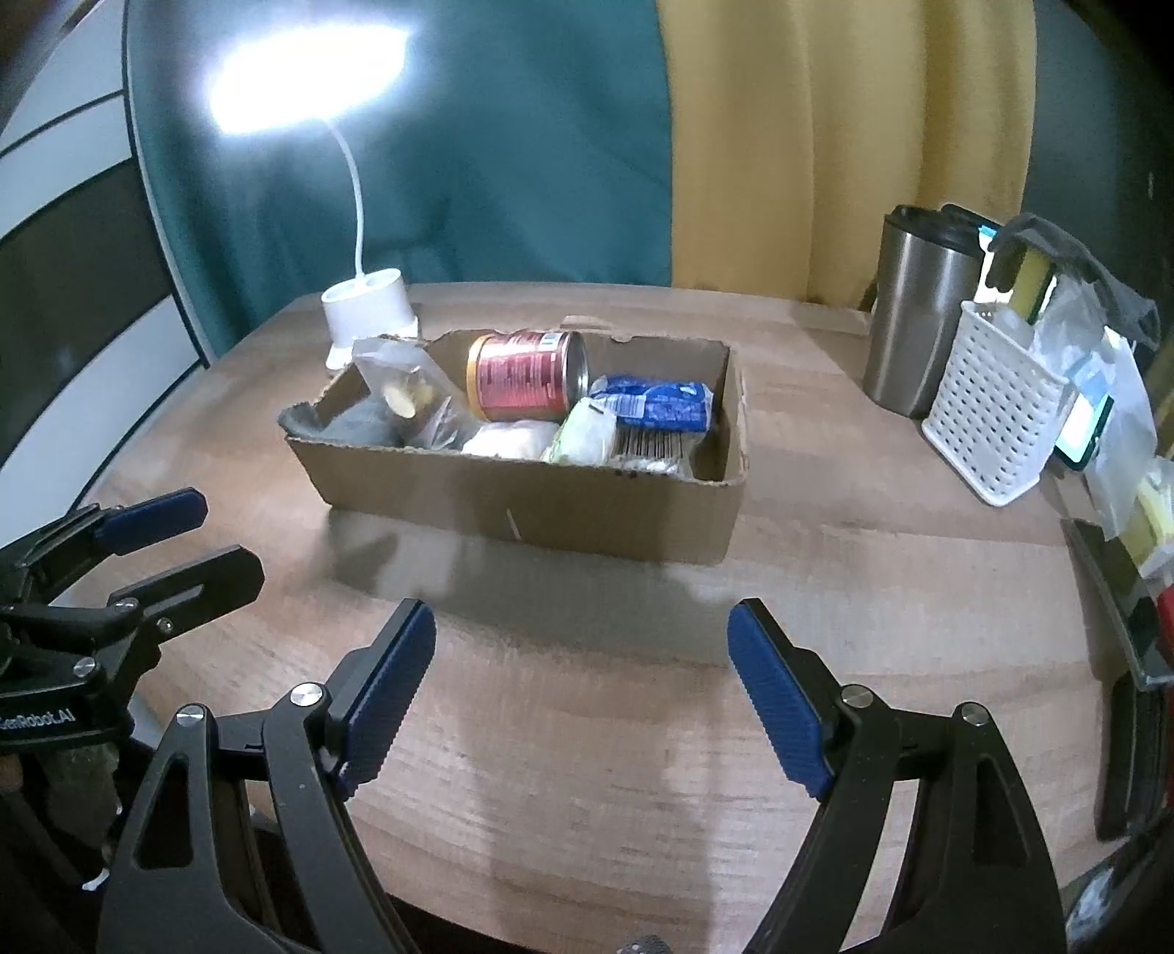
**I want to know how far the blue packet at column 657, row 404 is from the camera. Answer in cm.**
Estimated at 23.8 cm.

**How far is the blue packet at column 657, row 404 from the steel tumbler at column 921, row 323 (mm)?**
Approximately 225 mm.

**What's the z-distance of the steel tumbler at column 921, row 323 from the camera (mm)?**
250 mm or so.

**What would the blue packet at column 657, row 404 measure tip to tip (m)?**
Approximately 0.066 m.

